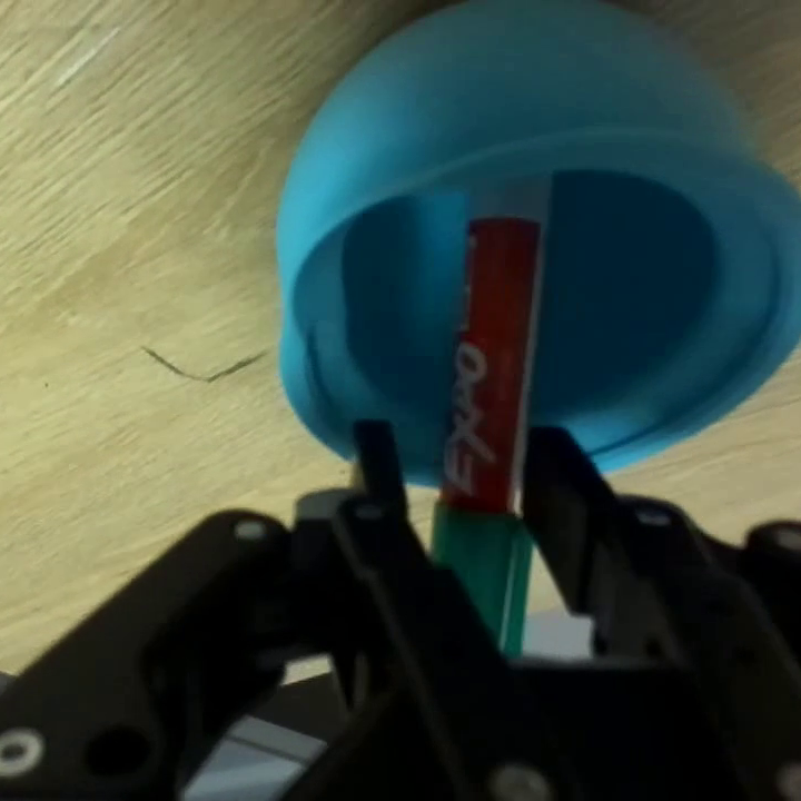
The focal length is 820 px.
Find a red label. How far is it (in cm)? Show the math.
Pixel: (501, 265)
Edges: (477, 509), (508, 218)
Apparent size = √((508 − 477)² + (509 − 218)²) = 293 px
Real size ≈ 5.8 cm
Depth = focal length × real size ÷ apparent size = 820 × 5.8 ÷ 293 = 16.2 cm
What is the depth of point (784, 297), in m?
0.146
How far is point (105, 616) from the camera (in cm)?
10.0
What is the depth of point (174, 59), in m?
0.182
